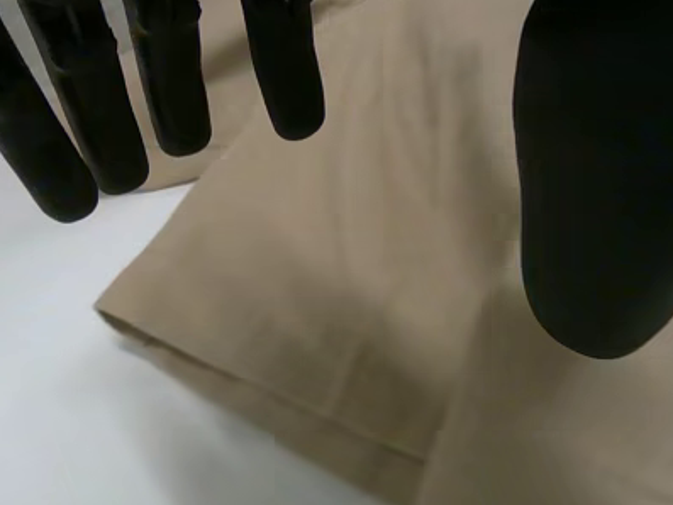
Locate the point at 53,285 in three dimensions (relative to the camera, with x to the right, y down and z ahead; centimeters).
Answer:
(-16.0, 1.8, 36.4)

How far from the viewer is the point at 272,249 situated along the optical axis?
28.7cm

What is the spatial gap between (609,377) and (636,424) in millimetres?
14

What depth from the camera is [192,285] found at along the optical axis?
0.289 m

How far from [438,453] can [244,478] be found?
0.065 meters

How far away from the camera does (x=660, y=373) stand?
18.3 centimetres

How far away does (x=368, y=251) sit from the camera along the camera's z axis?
265 millimetres

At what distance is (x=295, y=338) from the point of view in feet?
0.818

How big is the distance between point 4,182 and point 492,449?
486 millimetres

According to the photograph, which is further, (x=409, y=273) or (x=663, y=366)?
(x=409, y=273)

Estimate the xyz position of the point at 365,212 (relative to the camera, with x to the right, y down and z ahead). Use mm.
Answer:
(11, -16, 282)

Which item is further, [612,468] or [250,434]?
[250,434]

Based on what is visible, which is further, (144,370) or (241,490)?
(144,370)

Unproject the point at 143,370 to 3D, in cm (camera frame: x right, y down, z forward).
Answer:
(-8.2, 5.0, 27.4)

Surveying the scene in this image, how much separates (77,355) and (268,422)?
0.126 m

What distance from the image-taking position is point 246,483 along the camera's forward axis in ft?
0.698

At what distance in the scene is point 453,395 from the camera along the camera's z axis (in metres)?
0.204

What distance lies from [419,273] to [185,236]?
0.122 m

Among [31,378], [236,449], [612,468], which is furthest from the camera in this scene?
[31,378]

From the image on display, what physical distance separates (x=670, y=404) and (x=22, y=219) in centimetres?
42.1

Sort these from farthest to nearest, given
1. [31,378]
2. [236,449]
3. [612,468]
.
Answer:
[31,378]
[236,449]
[612,468]

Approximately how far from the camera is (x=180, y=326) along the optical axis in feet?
0.906

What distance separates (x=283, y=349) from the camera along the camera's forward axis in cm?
24.8
